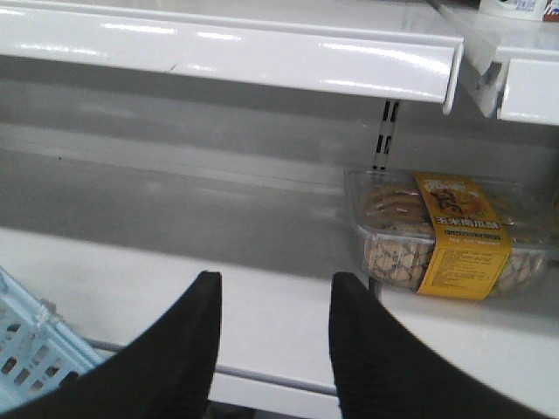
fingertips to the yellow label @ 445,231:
360 millimeters.
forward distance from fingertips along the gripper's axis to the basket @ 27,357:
190 millimeters.
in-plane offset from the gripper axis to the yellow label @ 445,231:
172 millimeters to the right, then 123 millimeters down.
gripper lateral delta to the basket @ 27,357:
207 millimeters to the left.
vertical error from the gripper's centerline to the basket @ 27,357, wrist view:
187 millimeters down.
